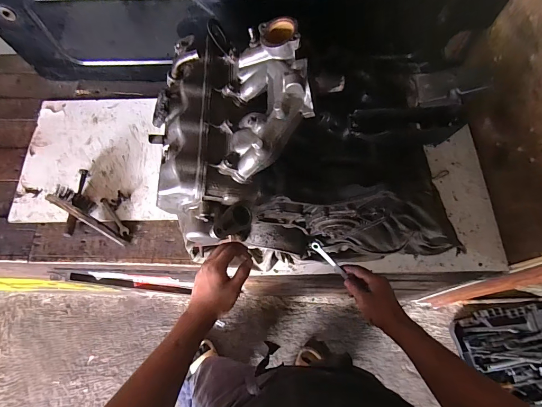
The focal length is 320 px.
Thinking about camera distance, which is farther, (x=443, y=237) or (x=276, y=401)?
(x=443, y=237)

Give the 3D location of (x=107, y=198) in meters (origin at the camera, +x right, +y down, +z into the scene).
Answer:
(-0.407, -0.013, 0.793)

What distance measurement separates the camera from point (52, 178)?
81.3 cm

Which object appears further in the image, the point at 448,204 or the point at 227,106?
the point at 448,204

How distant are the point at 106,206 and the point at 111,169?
0.106 meters

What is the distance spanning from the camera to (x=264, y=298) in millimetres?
1343

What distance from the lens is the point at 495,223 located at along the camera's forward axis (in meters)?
0.746

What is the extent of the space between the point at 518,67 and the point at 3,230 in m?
1.220

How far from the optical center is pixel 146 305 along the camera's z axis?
132.8cm

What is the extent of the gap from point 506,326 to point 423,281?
0.646 meters

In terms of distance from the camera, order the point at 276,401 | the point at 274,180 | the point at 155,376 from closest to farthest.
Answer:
the point at 276,401
the point at 155,376
the point at 274,180

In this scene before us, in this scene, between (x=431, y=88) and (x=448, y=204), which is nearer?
(x=431, y=88)

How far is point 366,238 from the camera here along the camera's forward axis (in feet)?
2.300

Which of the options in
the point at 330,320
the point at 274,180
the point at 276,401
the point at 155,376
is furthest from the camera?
the point at 330,320

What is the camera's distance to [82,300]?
1339 millimetres

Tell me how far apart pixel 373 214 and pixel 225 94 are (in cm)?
32.8

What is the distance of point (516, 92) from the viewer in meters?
0.681

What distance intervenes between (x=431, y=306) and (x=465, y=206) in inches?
27.50

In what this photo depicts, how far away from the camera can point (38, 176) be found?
0.814 m

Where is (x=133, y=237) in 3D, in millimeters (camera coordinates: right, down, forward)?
(-329, 81, 761)

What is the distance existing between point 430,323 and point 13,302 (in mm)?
1709

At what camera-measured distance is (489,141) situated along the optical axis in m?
0.766

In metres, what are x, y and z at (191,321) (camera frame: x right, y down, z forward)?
(-0.116, 0.171, 0.466)
